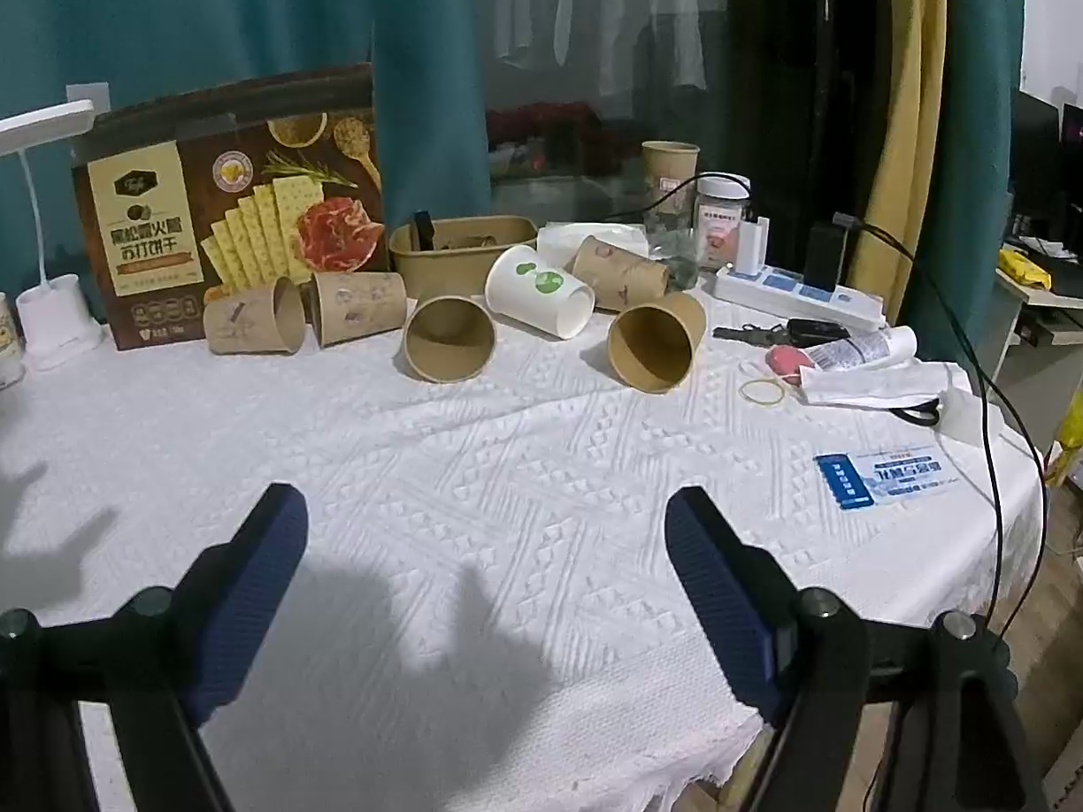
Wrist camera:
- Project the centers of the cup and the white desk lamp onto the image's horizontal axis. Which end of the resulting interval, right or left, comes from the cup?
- Right
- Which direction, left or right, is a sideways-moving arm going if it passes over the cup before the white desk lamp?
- Left
